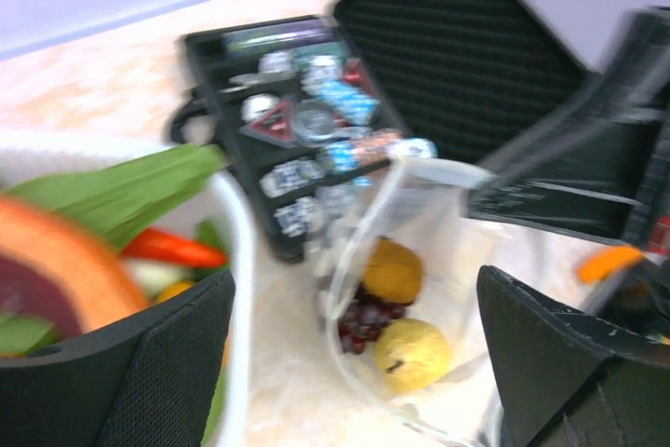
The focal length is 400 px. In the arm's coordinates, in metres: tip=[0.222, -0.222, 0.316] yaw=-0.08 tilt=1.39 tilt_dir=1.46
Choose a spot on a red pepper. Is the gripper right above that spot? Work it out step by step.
Red pepper: at (158, 246)
Spot straight below the gripper: (297, 385)
Error right in the image ≈ -0.137 m
Error up in the image ≈ 0.099 m
Image right, in the arm's axes = (cos(yaw), sin(yaw)) = (cos(-0.08), sin(-0.08)) = (0.997, -0.080)
Image up, in the arm's axes = (-sin(yaw), cos(yaw)) = (0.080, 0.997)
Move = error right · image right + error up · image up = -0.137 · (0.997, -0.080) + 0.099 · (0.080, 0.997) = (-0.129, 0.110) m
Target = tip + move = (0.222, -0.222) + (-0.129, 0.110) = (0.093, -0.112) m
Length of the move = √((-0.129)² + 0.110²) = 0.170 m
Lined up (within 0.02 m)? 0.170 ≥ 0.02, so no
